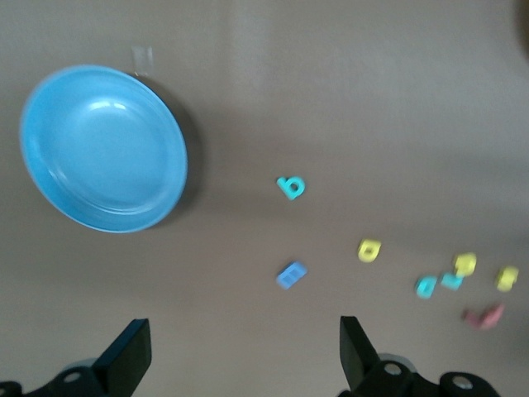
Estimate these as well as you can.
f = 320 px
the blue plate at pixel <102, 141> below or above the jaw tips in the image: Above.
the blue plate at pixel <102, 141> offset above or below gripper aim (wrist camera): Up: 117 mm.
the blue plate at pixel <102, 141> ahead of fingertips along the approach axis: 239 mm.
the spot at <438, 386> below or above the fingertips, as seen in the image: Below.
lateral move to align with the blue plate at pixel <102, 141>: Left: 194 mm.
